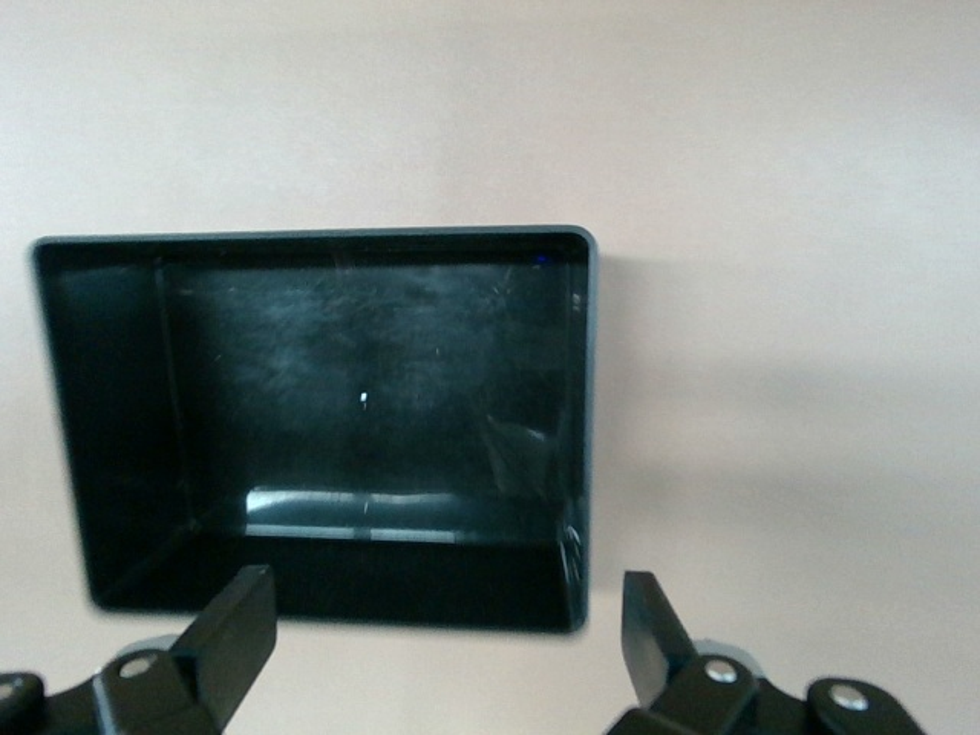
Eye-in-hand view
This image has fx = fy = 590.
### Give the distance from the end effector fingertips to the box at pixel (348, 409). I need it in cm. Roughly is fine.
approximately 29 cm

